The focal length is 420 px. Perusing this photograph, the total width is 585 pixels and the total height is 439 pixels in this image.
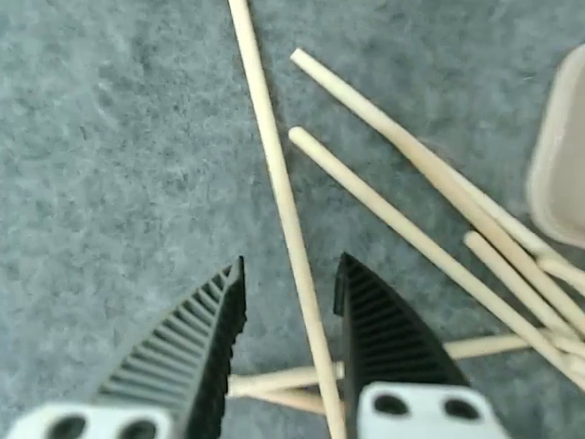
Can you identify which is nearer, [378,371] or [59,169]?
[378,371]

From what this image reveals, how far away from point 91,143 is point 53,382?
0.304ft

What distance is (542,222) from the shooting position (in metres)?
0.145

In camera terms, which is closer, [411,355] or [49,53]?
[411,355]

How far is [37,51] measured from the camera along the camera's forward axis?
14.9 centimetres

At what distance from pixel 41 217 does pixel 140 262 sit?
0.130 ft

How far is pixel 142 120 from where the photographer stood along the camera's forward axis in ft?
0.497

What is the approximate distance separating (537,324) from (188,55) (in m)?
0.160

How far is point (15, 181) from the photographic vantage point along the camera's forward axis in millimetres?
154

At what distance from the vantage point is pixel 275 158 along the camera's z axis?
0.146 m

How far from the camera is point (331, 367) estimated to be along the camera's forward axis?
0.494 feet

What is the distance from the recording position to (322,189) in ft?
0.490

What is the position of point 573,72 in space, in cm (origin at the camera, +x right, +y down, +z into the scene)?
(9.6, -5.0, 14.4)

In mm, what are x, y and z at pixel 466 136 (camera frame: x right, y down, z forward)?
(62, -29, 148)

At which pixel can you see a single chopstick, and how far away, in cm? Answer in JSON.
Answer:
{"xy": [273, 154], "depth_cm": 14.6}

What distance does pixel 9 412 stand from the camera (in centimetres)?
16.1

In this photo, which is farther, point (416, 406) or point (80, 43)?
point (80, 43)

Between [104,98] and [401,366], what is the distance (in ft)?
0.436
